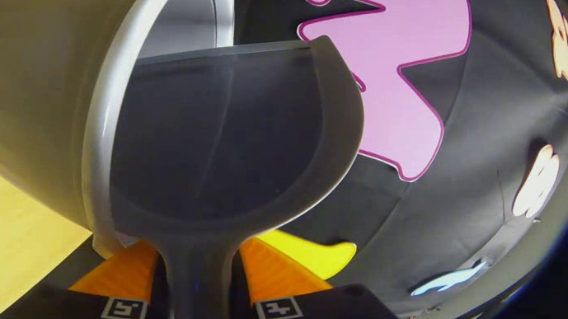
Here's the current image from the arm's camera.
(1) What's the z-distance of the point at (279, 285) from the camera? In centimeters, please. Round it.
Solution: The depth is 9 cm.
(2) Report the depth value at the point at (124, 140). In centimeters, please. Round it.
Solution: It's 14 cm away.
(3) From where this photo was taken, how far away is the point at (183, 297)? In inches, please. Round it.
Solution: The point at (183, 297) sits about 3 in away.
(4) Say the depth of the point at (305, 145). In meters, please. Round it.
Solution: 0.16 m or so.
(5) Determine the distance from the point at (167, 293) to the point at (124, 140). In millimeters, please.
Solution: My estimate is 113 mm.
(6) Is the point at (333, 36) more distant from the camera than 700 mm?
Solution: No.
